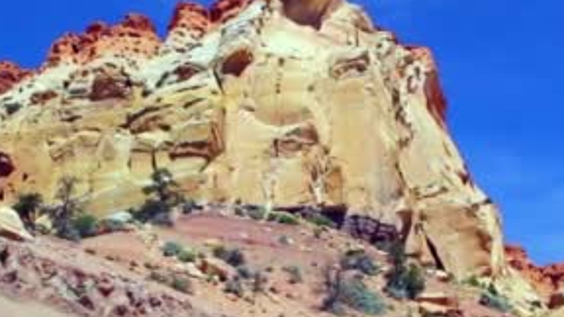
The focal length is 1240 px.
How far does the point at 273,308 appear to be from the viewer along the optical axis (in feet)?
119

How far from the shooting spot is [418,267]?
49.0 meters

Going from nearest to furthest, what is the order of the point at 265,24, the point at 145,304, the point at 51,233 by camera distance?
the point at 145,304
the point at 51,233
the point at 265,24

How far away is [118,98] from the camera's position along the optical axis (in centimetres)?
5832

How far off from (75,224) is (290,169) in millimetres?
11251

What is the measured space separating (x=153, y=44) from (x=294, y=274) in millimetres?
29763

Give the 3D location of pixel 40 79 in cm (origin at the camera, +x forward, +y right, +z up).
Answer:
(6539, -1269, 415)

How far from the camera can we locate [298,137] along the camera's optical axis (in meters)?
53.2

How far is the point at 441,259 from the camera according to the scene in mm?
57561

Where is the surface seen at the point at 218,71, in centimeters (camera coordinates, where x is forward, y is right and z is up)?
(5705, -291, 397)

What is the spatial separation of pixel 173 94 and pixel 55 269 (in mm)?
28195

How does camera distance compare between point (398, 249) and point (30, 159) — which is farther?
point (30, 159)

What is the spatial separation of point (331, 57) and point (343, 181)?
7.16 m

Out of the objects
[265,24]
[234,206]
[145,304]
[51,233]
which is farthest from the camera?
[265,24]

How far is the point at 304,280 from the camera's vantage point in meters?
42.9

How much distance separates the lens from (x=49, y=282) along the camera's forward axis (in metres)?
28.1

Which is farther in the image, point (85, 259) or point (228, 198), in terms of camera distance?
point (228, 198)

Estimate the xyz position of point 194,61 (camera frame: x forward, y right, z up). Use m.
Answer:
(58.73, -4.10, 4.55)

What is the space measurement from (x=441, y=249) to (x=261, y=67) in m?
12.0

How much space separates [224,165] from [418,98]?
18490 mm

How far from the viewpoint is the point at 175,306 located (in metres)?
30.4

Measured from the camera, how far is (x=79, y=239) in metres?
41.3

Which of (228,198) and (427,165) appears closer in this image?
(228,198)
